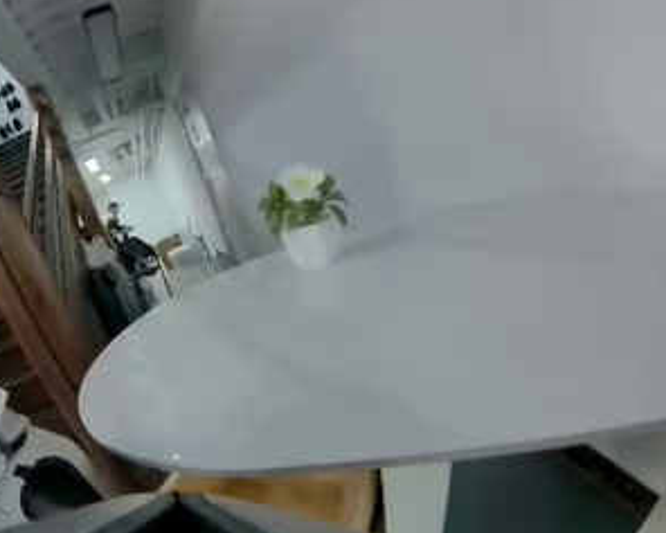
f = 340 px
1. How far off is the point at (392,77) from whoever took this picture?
1.099 m
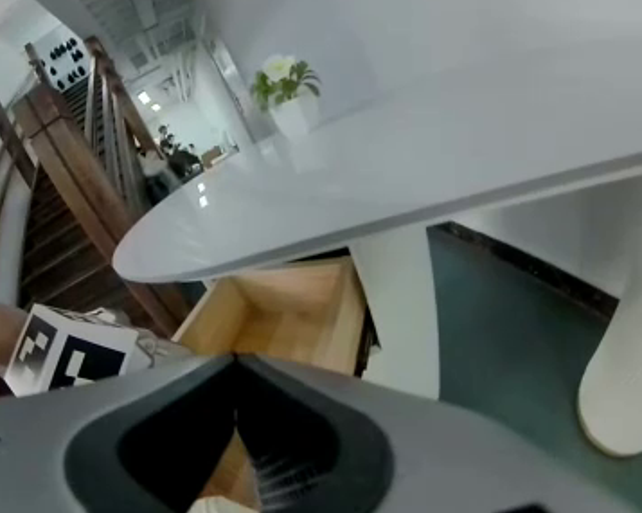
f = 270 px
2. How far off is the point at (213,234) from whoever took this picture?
0.237 m
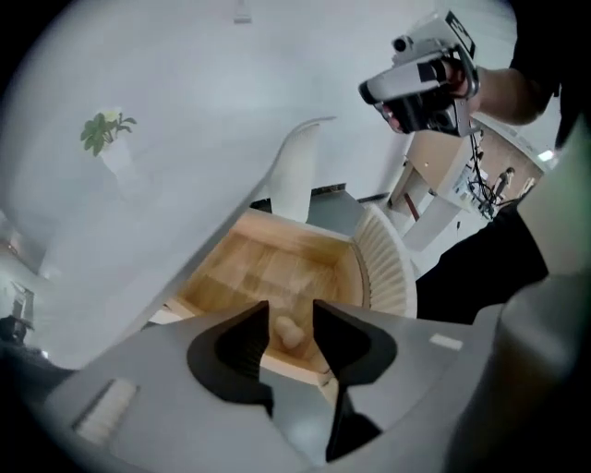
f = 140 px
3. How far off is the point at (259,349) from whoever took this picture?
0.080 m
